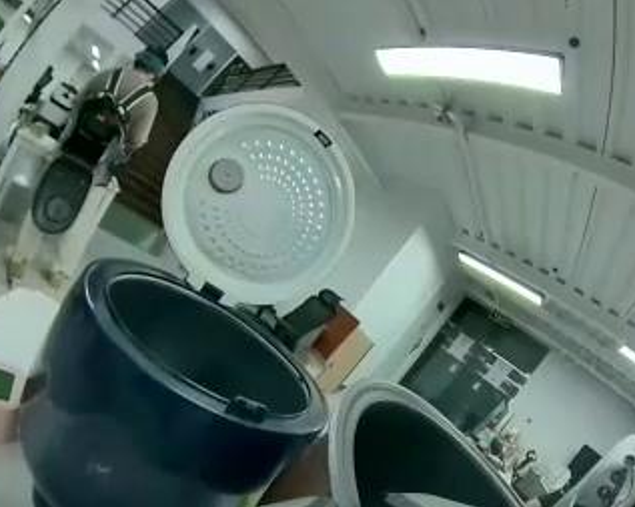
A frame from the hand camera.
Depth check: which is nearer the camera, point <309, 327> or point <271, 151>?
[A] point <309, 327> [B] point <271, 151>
B
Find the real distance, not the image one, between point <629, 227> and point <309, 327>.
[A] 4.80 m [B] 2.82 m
B
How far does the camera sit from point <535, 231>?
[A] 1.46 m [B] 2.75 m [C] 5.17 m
B
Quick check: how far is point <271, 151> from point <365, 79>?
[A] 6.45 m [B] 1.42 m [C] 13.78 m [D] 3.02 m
D
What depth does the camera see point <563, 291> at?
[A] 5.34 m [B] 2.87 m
B
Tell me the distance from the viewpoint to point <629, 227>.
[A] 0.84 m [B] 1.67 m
B
